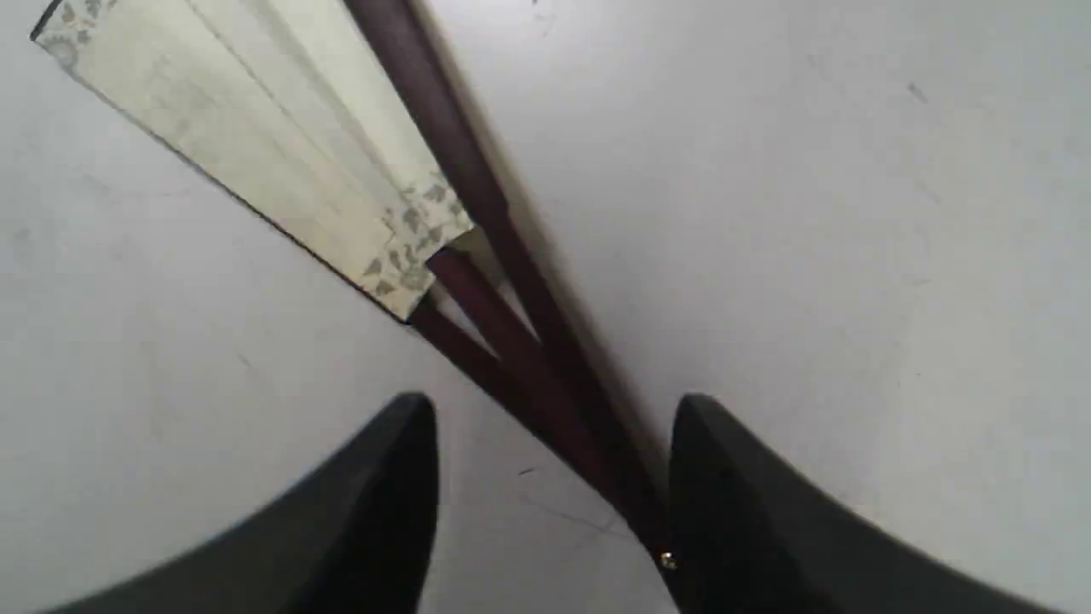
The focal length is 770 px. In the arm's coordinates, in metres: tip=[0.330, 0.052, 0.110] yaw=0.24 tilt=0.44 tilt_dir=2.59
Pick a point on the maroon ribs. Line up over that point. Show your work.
Maroon ribs: at (510, 357)
Where the gripper would land: (673, 349)
Gap right in the image ≈ -0.050 m
Gap up in the image ≈ -0.004 m
Image right, in the arm's axes = (cos(yaw), sin(yaw)) = (cos(0.24), sin(0.24)) = (0.971, 0.238)
Image up, in the arm's axes = (-sin(yaw), cos(yaw)) = (-0.238, 0.971)
Move = gap right × image right + gap up × image up = -0.050 × (0.971, 0.238) + (-0.004) × (-0.238, 0.971) = (-0.048, -0.016) m
Target = tip + move = (0.330, 0.052) + (-0.048, -0.016) = (0.282, 0.036) m
Distance to move = √((-0.048)² + (-0.016)²) = 0.051 m
Lined up to begin with (within 0.02 m)? 0.051 ≥ 0.02, so no
